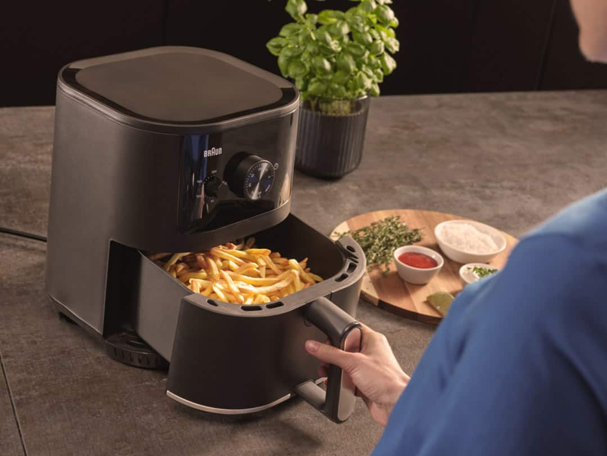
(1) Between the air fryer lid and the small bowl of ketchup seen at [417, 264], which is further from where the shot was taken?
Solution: small bowl of ketchup
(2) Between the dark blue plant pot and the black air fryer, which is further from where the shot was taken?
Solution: dark blue plant pot
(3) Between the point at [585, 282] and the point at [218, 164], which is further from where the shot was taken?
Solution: point at [218, 164]
